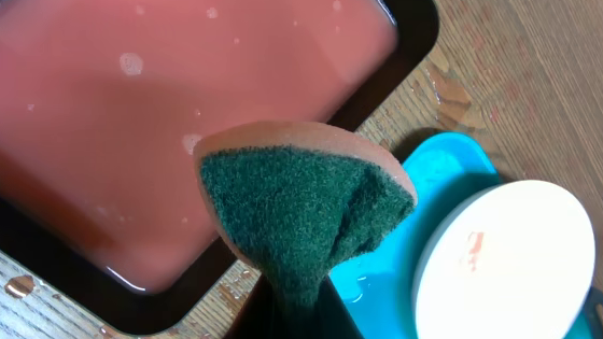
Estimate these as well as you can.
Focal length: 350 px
<question>Find the black-rimmed red tray. Give the pixel, then the depth in centimetres.</question>
<answer>(141,96), 20 cm</answer>
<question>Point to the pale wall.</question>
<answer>I don't see a pale wall.</answer>
<question>Which of these two is further from the camera: the spot at pixel (293,316), the spot at pixel (578,156)? Use a full sentence.</question>
<answer>Of the spot at pixel (293,316) and the spot at pixel (578,156), the more distant from the viewpoint is the spot at pixel (578,156).</answer>
